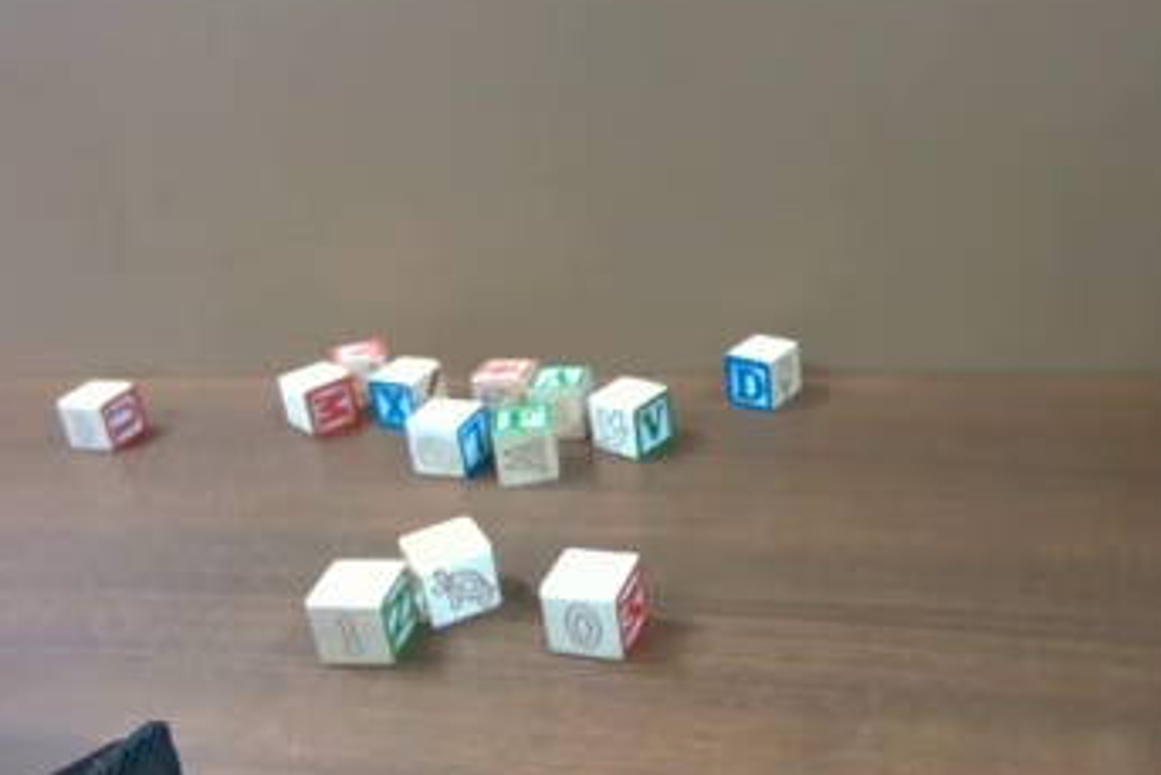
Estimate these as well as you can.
Input: Poking the lettered cube @ x=363, y=600 so it moves toward the image's vertical centre line: right or left side?
Output: left
Input: Ranked by vertical place in the image, with rank 1 nearest the top edge, which of the green-and-white cube @ x=529, y=461 or the lettered cube @ x=363, y=600 has the lower-numbered rank?
Output: the green-and-white cube
